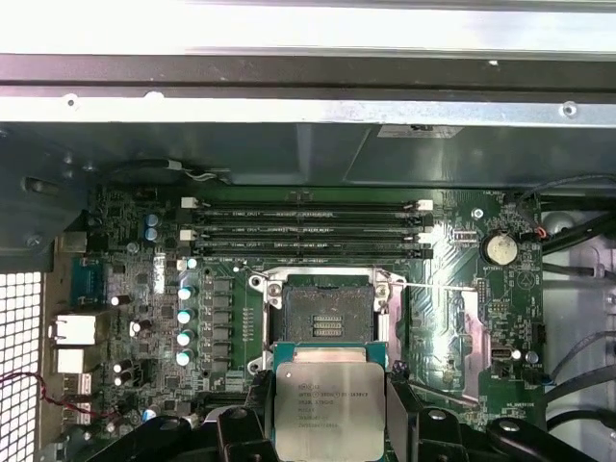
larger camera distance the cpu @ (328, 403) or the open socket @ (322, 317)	the open socket
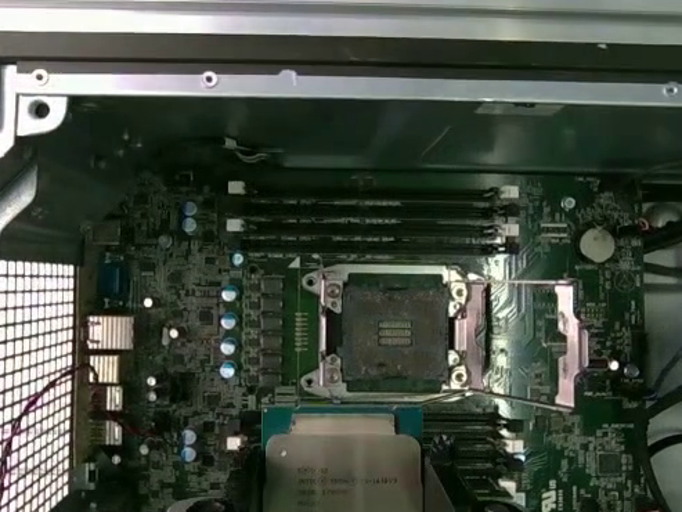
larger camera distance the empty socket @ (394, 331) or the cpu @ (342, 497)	the empty socket
